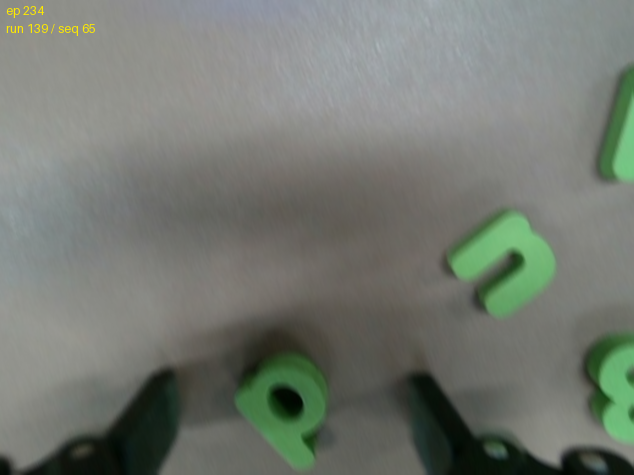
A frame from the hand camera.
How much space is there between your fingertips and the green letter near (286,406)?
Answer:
0.017 meters
